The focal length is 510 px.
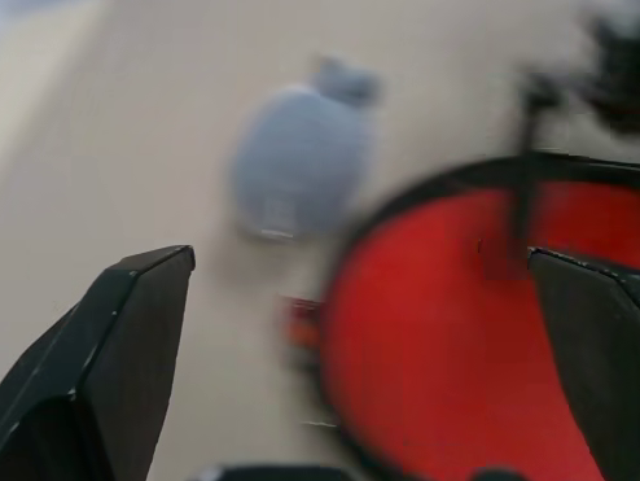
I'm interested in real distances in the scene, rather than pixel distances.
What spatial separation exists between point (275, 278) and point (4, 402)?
8.41 inches

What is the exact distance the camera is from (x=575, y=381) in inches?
3.42

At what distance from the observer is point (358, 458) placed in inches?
7.91

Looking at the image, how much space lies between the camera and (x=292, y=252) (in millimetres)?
279

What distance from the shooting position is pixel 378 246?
0.840 ft

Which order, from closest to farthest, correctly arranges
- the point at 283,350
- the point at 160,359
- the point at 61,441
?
the point at 61,441, the point at 160,359, the point at 283,350

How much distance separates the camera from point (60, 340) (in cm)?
6.6

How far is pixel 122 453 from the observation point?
0.068 m

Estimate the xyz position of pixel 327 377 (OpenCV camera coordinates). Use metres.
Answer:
(0.003, 0.061, 0.229)

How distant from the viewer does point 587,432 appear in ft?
0.273

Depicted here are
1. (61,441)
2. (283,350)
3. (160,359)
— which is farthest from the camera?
(283,350)

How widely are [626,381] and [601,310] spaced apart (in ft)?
0.037

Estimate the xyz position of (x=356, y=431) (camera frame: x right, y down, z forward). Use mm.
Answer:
(15, 76, 207)

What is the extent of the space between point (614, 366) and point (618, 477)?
0.016 metres

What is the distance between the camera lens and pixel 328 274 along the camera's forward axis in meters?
0.261

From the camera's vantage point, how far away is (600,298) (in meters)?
0.080

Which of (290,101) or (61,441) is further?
(290,101)

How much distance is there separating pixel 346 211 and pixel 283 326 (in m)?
0.072

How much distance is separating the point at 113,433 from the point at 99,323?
1.4 cm

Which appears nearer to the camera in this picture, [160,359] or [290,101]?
[160,359]

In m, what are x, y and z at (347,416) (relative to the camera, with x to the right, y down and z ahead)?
(0.011, 0.072, 0.213)
